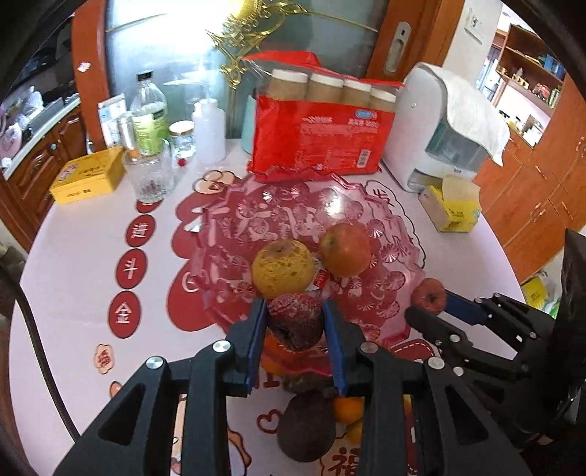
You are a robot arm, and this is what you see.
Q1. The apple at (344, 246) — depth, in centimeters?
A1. 26.5 centimeters

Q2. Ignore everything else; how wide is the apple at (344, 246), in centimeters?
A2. 6.4 centimeters

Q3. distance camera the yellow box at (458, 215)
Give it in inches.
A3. 14.7 inches

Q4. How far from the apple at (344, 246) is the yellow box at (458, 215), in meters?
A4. 0.312 meters

